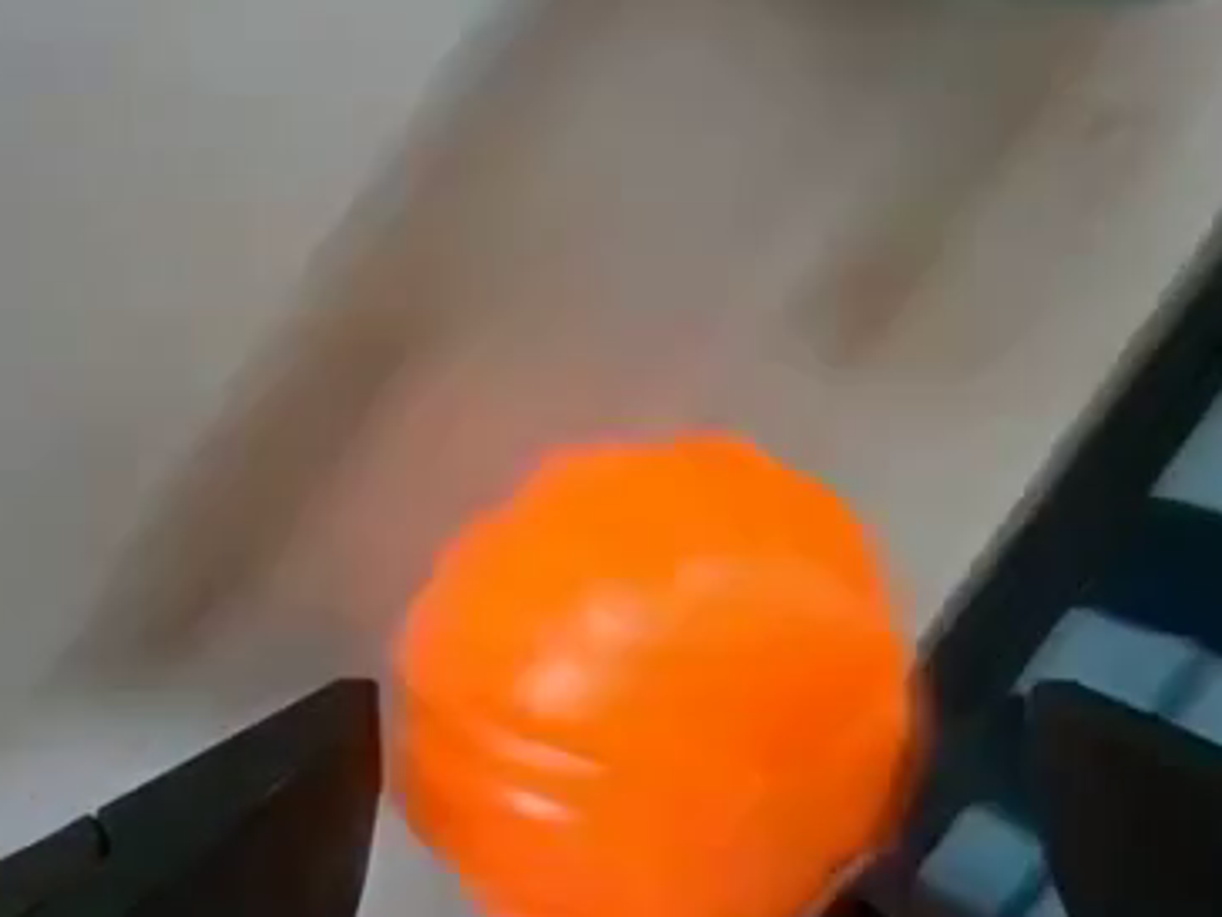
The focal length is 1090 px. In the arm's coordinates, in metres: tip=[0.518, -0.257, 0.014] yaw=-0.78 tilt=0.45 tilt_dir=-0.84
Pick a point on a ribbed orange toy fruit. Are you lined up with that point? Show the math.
Ribbed orange toy fruit: at (656, 754)
Where the gripper would land: (730, 738)
Error right in the picture ≈ -0.009 m
Error up in the picture ≈ 0.001 m
Picture right, in the arm's axes = (cos(yaw), sin(yaw)) = (cos(-0.78), sin(-0.78)) = (0.711, -0.703)
Picture up, in the arm's axes = (-sin(yaw), cos(yaw)) = (0.703, 0.711)
Move = error right × picture right + error up × picture up = -0.009 × (0.711, -0.703) + 0.001 × (0.703, 0.711) = (-0.006, 0.007) m
Target = tip + move = (0.518, -0.257) + (-0.006, 0.007) = (0.512, -0.250) m
Distance to move = √((-0.006)² + 0.007²) = 0.009 m
Lined up (within 0.02 m)? 0.009 < 0.02, so yes
